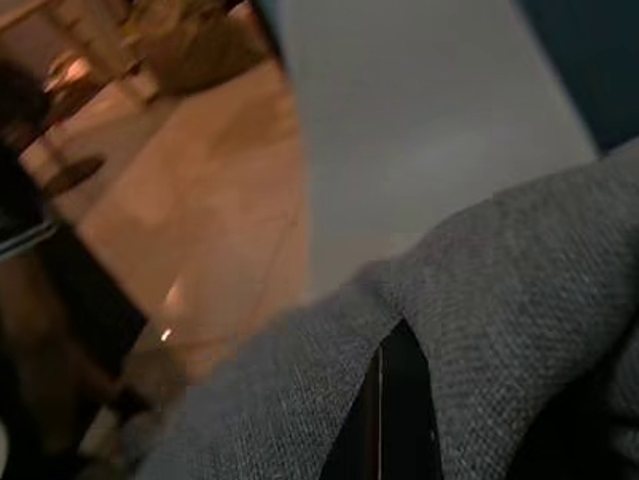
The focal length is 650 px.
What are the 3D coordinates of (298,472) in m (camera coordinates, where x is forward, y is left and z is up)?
(0.098, 0.003, -0.035)

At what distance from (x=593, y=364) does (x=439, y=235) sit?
3.7 centimetres

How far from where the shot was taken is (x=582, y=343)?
70mm

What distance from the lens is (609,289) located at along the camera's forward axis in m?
0.070

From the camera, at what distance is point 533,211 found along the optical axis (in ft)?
0.273

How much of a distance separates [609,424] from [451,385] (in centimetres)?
2.2

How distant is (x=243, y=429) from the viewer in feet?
0.358

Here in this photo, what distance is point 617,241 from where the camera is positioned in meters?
0.071

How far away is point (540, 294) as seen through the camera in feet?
0.245

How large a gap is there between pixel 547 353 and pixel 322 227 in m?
0.878

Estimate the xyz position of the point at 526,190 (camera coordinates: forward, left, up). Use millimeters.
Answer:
(103, -34, 8)

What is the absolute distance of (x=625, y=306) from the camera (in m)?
0.070

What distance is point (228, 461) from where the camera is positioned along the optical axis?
10.4cm

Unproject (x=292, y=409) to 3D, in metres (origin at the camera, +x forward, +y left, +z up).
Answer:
(0.109, 0.004, -0.028)

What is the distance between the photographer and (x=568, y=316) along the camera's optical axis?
0.234 feet
